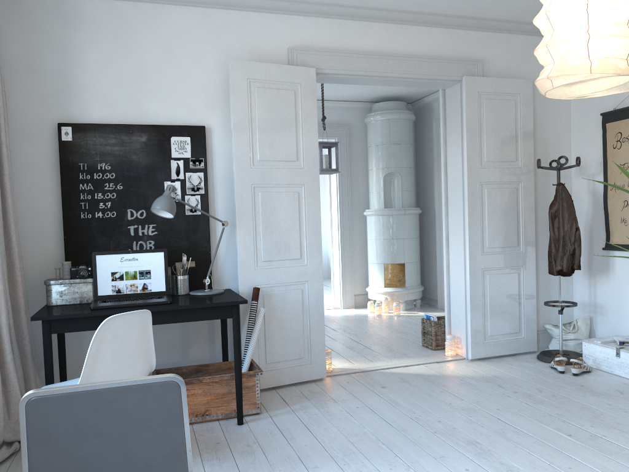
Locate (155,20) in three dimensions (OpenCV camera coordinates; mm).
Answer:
(-1099, -1554, 3756)

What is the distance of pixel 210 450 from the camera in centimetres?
293

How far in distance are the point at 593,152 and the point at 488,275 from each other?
140cm

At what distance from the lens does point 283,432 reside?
3138 millimetres

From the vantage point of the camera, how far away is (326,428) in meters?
3.18

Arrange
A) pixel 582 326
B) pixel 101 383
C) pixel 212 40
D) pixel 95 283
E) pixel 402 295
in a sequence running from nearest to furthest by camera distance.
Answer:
pixel 101 383, pixel 95 283, pixel 212 40, pixel 582 326, pixel 402 295

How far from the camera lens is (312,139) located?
405cm

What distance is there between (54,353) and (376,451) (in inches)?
87.6

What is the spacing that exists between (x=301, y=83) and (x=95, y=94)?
1426mm

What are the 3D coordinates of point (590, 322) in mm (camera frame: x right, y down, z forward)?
(2413, 667, 4761)

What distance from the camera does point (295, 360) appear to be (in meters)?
4.04

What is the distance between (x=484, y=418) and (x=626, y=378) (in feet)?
4.57

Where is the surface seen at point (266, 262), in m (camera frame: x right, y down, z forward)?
(-0.35, 0.12, 3.91)

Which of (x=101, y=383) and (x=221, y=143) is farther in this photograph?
(x=221, y=143)

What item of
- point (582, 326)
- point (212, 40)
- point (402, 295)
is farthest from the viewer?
point (402, 295)

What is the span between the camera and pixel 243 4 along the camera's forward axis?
3.88 metres

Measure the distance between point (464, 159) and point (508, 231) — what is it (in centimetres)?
72

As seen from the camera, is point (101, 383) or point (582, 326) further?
point (582, 326)

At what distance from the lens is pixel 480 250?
14.8 feet

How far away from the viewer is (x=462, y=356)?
466cm

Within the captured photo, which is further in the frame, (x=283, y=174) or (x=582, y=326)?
(x=582, y=326)

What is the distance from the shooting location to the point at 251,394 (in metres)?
3.43

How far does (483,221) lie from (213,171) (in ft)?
7.35
